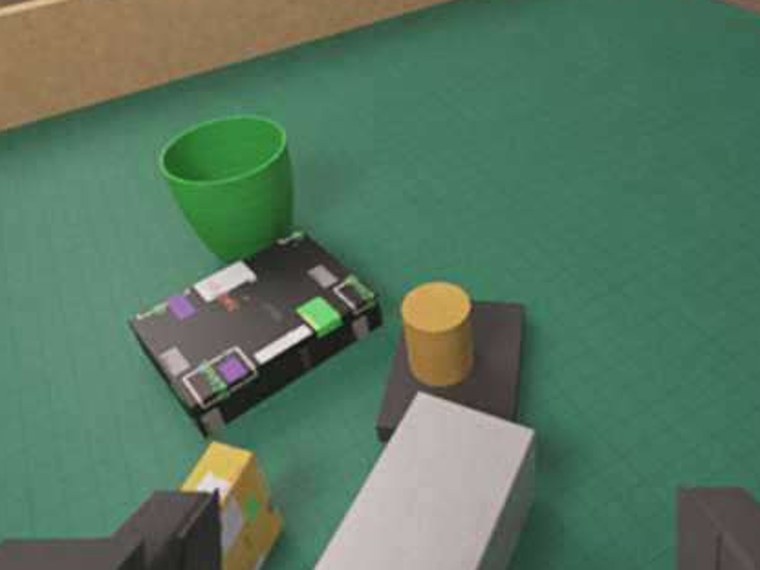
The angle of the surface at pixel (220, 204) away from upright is 3 degrees.
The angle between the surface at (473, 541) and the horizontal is 0 degrees.
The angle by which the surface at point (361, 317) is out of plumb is 0 degrees.
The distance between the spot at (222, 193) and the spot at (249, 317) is 8.7 cm.
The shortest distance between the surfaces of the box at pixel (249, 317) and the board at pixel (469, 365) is 1.8 cm.
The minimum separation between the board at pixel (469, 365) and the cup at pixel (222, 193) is 11.6 cm.
